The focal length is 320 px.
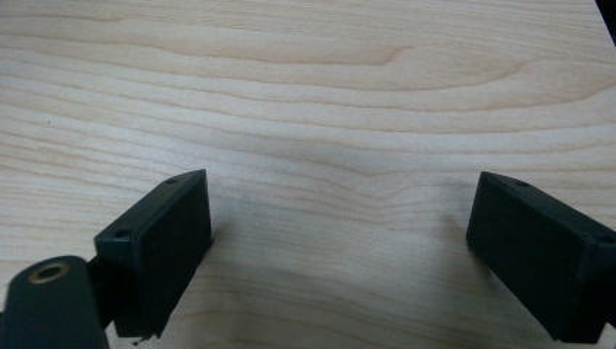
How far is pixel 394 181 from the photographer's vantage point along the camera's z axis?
11.0cm

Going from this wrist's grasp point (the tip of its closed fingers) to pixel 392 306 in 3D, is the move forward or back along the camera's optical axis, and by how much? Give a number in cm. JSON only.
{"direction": "back", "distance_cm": 2.1}

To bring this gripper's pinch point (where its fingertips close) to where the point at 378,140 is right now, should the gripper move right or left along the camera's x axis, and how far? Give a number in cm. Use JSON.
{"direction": "right", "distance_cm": 1.8}

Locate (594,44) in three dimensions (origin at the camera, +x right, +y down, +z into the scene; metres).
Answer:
(0.129, -0.058, 0.141)

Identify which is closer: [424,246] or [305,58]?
[424,246]

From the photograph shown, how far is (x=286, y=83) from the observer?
0.131 m

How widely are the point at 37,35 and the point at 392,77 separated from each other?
0.163 meters

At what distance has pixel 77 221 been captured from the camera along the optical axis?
10.4cm

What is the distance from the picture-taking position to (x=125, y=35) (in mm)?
145

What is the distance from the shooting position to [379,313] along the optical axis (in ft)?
0.298

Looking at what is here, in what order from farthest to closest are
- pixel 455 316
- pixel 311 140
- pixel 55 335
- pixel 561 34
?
pixel 561 34 > pixel 311 140 > pixel 455 316 > pixel 55 335

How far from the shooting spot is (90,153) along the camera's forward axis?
116 millimetres

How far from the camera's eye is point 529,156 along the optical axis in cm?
11.5

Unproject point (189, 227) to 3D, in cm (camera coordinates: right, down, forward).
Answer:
(-2.9, 1.3, 7.7)

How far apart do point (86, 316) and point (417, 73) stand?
13.4cm

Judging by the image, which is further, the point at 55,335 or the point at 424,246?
the point at 424,246

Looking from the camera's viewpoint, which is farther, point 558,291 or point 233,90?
point 233,90

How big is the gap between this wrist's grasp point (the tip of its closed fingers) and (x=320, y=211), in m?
0.010

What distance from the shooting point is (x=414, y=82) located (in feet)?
0.430

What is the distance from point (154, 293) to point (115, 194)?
0.059 meters

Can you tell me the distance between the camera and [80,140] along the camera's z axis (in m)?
0.118

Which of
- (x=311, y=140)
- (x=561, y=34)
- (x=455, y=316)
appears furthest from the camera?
(x=561, y=34)

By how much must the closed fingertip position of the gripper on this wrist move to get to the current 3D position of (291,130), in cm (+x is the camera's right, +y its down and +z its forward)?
(-1.5, -2.3, 0.8)

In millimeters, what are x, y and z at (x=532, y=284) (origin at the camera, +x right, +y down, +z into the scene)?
(49, 24, 69)

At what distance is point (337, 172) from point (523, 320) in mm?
70

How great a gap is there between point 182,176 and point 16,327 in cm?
4.5

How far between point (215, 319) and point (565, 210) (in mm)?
91
